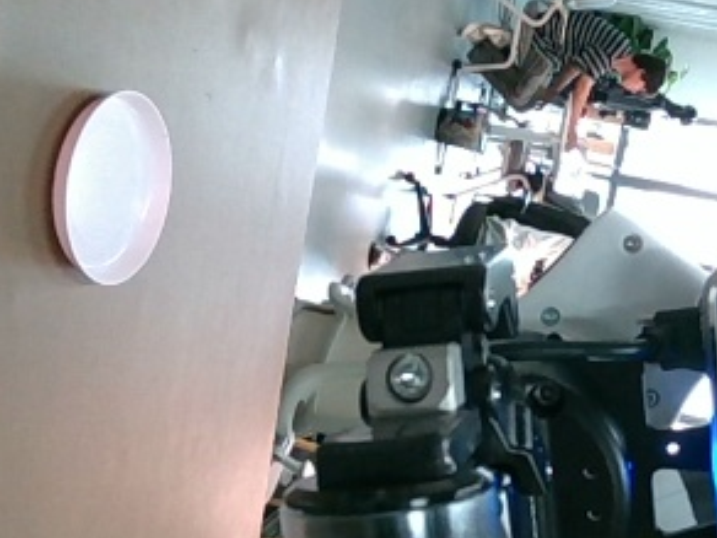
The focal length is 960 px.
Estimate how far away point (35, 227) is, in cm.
81.8
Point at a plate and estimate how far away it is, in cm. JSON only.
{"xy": [111, 170], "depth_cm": 89.5}
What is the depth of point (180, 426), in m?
1.19
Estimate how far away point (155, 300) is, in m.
1.06
